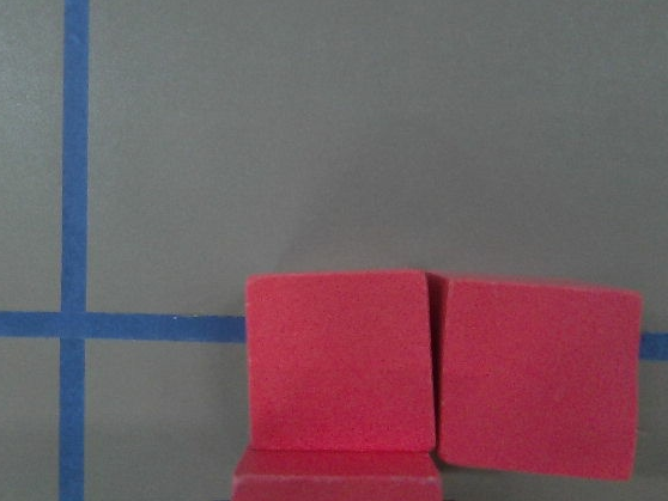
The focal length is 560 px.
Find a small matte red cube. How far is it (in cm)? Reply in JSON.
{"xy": [272, 481], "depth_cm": 13.7}
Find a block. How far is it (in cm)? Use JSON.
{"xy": [338, 341], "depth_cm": 15.3}
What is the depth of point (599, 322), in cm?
14.6
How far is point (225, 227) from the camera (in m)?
0.208
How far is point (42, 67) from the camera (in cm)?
21.6
